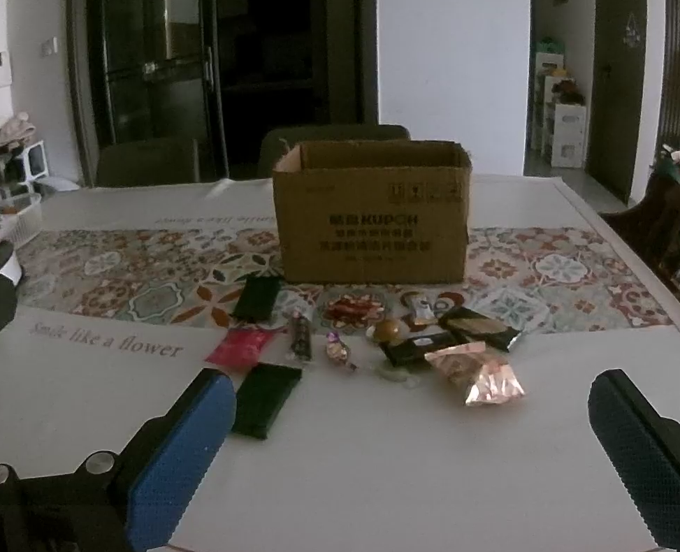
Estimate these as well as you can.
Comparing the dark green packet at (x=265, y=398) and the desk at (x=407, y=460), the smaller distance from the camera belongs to the desk.
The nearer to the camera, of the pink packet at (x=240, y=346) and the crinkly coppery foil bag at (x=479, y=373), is the crinkly coppery foil bag.
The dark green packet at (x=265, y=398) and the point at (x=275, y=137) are 30.5 inches apart.
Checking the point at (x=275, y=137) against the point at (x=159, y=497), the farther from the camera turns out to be the point at (x=275, y=137).
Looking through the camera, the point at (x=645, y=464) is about 2.6 inches away.
